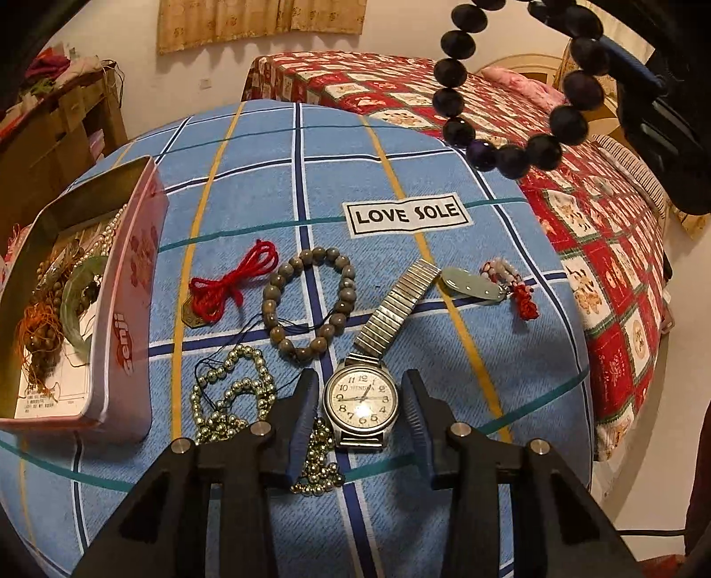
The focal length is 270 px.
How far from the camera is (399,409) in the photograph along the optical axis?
120mm

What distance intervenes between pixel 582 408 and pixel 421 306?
127 mm

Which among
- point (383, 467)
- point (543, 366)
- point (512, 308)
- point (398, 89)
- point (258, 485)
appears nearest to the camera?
point (258, 485)

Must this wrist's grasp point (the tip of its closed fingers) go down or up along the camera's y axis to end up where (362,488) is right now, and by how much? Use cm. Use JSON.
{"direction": "down", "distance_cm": 4.2}

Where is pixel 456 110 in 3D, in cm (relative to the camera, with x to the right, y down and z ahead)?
(3.9, -7.9, 8.4)

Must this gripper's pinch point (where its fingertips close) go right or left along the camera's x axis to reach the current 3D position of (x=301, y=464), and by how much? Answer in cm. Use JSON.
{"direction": "left", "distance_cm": 1.8}

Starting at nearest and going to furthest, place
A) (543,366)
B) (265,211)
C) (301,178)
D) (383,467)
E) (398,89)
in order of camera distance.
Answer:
(383,467) < (543,366) < (265,211) < (301,178) < (398,89)

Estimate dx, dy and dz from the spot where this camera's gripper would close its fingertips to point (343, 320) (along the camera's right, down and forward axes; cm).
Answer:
(-0.8, -2.7, 1.0)

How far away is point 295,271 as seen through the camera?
0.155 metres

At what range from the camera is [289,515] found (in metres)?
0.086

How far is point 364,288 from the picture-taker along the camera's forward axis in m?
0.157

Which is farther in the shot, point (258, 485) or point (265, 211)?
point (265, 211)

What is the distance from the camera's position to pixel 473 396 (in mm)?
125

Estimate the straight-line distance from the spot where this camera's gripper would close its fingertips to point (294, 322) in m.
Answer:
0.043

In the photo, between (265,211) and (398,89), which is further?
(398,89)

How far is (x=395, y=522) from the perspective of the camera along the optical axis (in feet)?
0.290

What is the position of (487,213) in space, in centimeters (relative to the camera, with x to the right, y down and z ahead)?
(10.5, -7.6, 19.5)

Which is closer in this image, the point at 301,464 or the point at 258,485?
the point at 258,485

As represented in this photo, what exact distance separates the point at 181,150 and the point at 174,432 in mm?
280

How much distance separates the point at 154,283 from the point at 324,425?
5.37 inches

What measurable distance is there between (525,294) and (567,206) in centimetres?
25.1

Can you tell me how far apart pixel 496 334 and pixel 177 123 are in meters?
0.437

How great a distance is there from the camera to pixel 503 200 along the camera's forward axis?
20.2cm

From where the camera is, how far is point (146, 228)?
0.135 meters

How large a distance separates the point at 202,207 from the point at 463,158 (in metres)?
0.237

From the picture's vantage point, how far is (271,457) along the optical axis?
6.8cm

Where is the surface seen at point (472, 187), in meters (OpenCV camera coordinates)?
(0.099, -0.103, 0.208)
